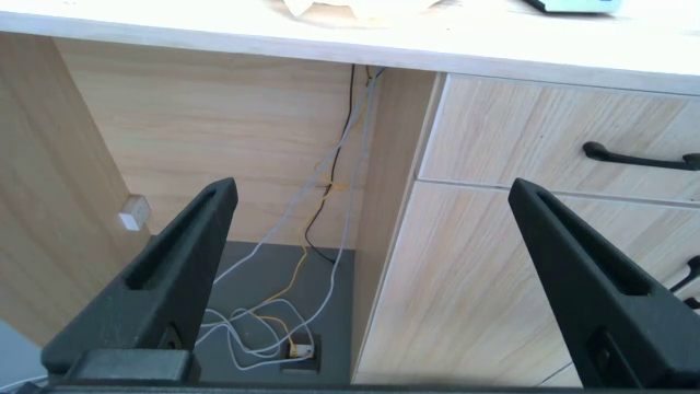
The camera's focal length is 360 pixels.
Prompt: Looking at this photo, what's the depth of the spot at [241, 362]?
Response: The depth is 100.4 cm.

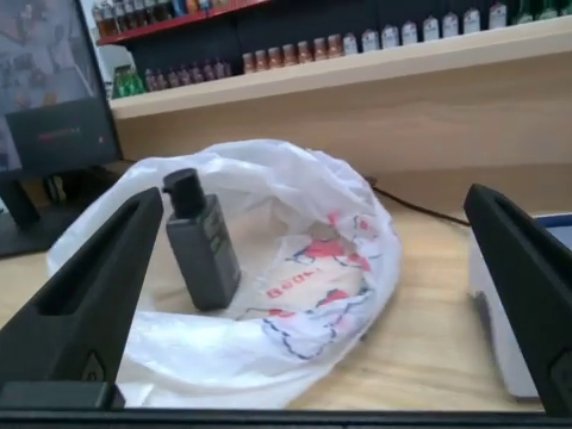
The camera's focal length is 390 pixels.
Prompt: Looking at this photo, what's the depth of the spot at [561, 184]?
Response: The depth is 44.5 cm.

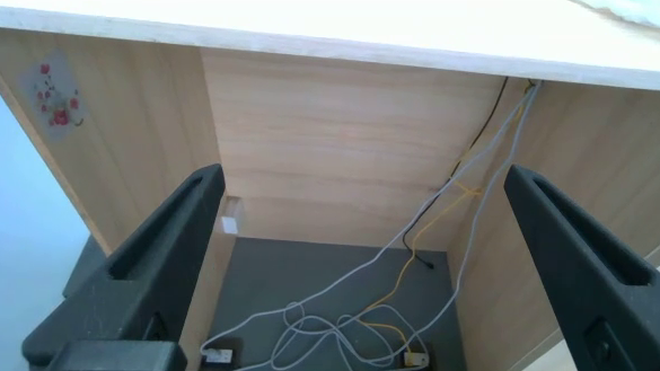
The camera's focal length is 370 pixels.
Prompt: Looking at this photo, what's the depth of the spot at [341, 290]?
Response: The depth is 111.8 cm.

